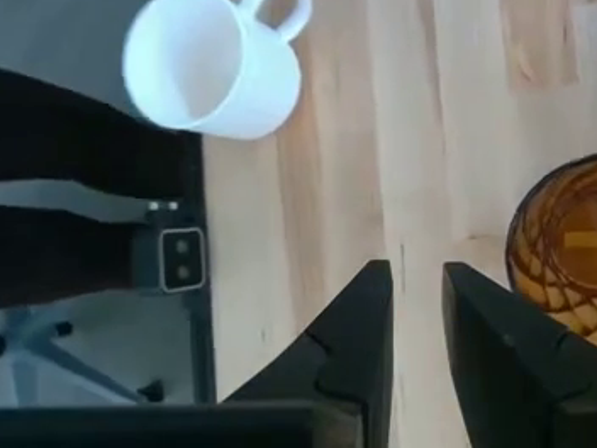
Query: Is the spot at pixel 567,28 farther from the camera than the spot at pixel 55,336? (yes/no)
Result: no
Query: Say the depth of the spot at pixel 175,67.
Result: 14.1 inches
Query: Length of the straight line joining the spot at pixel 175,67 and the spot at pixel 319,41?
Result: 4.1 inches
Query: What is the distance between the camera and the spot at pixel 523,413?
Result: 2.7 inches
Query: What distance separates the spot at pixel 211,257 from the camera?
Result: 17.2 inches
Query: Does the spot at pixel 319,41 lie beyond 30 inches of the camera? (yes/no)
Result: no
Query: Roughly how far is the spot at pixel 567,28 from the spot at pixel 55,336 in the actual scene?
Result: 56.6 inches
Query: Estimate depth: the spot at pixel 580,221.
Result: 12.5 inches
